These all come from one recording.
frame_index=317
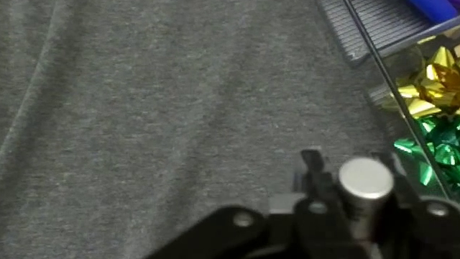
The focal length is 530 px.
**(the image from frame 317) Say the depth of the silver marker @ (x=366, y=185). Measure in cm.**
13.8cm

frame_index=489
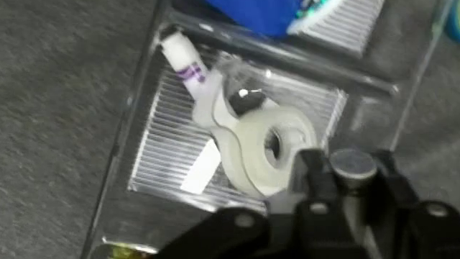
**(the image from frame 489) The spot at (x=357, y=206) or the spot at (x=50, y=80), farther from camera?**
the spot at (x=50, y=80)

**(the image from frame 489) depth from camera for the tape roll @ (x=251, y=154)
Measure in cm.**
26.6cm

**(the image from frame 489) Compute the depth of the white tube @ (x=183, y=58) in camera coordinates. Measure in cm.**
27.6cm

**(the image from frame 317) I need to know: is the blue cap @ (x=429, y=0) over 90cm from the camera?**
no

